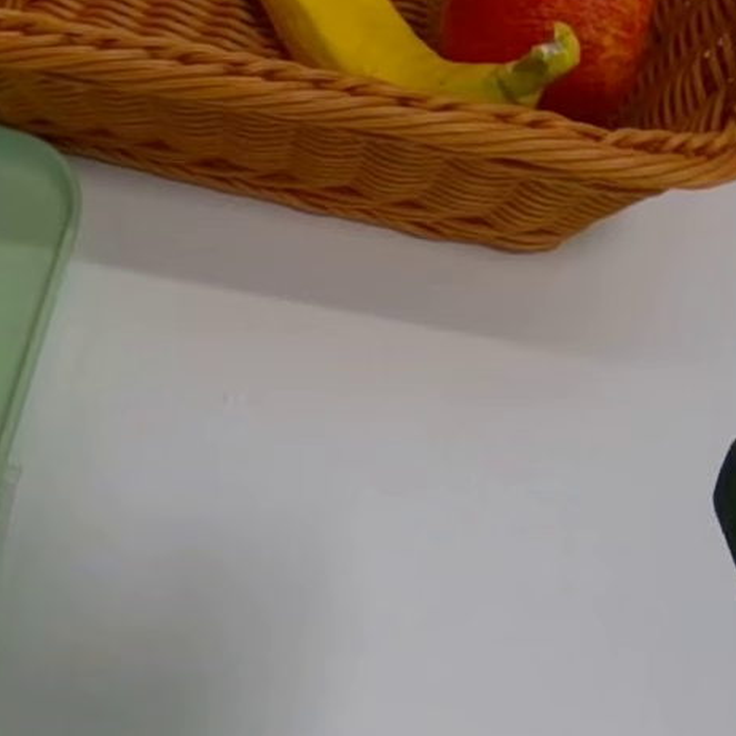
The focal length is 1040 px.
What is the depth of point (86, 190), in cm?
38.3
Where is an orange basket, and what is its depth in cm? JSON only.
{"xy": [105, 35], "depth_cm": 29.6}
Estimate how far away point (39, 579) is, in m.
0.32
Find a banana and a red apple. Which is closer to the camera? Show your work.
Banana: at (340, 23), depth ≈ 36.6 cm
Red apple: at (601, 3), depth ≈ 32.4 cm
Comparison: 32.4 < 36.6
Answer: red apple
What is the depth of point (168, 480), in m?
0.34
